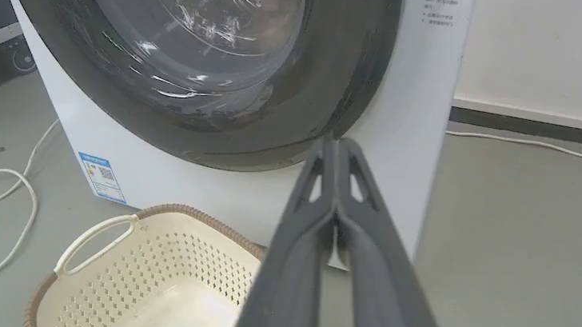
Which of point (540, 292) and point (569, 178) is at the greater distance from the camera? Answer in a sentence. Between point (540, 292) and point (569, 178), the greater distance from the camera belongs to point (569, 178).
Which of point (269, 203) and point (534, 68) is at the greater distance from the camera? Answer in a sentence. Between point (269, 203) and point (534, 68), the greater distance from the camera belongs to point (534, 68).
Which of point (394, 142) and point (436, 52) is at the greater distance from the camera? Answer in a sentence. Between point (394, 142) and point (436, 52), the greater distance from the camera belongs to point (394, 142).
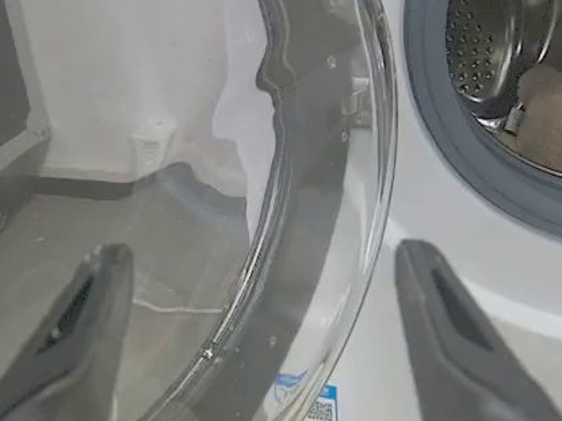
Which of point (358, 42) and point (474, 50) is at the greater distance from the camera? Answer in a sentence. Between point (358, 42) and point (474, 50), the greater distance from the camera belongs to point (474, 50).
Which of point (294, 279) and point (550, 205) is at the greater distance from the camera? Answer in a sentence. Between point (294, 279) and point (550, 205), the greater distance from the camera belongs to point (550, 205).
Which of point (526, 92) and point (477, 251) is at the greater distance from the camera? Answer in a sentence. Between point (526, 92) and point (477, 251), the greater distance from the camera belongs to point (526, 92).
